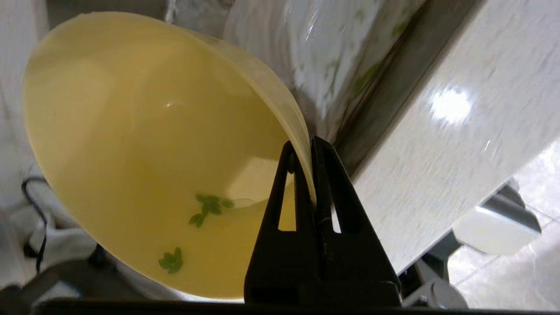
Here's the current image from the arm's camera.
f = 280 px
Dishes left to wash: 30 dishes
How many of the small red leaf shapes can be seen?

The small leaf shapes are green, not red, and two clusters can be seen.

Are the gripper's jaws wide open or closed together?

Closed together

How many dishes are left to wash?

30 dishes

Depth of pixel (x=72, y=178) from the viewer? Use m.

0.162

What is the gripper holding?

The rim of a pale-yellow bowl

